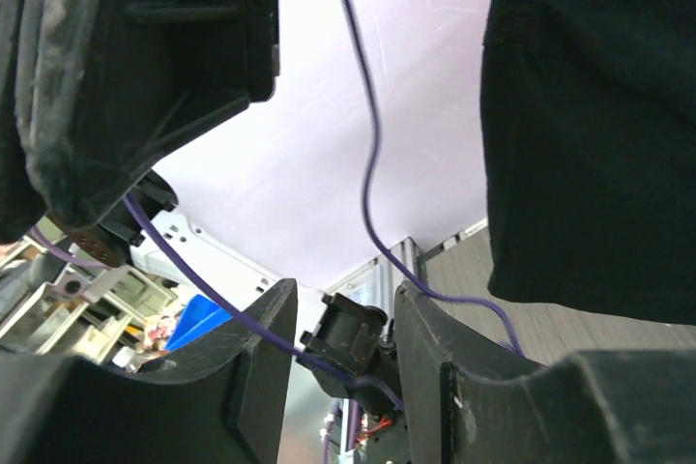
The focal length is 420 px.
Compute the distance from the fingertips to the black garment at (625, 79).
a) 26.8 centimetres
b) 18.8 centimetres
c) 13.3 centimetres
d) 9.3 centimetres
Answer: b
